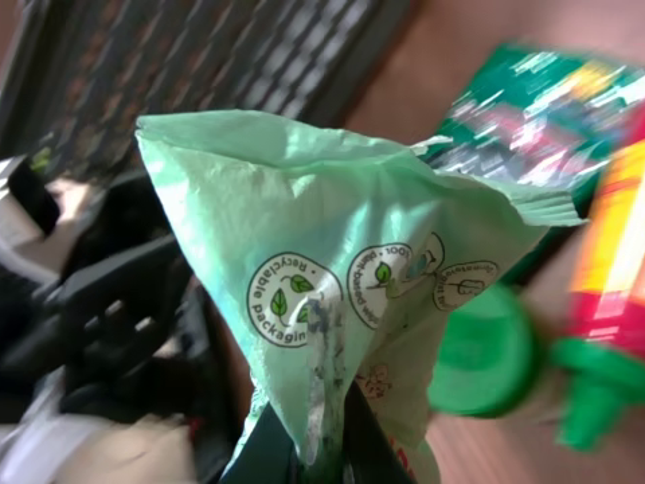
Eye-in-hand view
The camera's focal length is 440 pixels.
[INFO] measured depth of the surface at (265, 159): 0.086 metres
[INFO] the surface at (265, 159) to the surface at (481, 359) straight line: 0.153 metres
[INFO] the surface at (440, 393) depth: 0.203 metres
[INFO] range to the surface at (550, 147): 0.272 metres
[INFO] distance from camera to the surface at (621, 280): 0.180 metres
